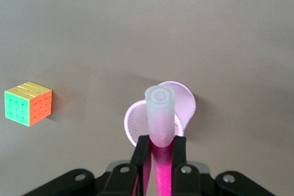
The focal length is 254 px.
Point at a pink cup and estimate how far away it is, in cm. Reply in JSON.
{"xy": [185, 97], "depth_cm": 41.9}
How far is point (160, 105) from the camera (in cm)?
13.4
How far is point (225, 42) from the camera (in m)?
0.397
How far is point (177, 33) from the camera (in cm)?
41.6
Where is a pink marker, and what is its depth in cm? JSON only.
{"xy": [160, 129], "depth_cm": 14.3}
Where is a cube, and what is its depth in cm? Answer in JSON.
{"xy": [29, 103], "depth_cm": 47.3}
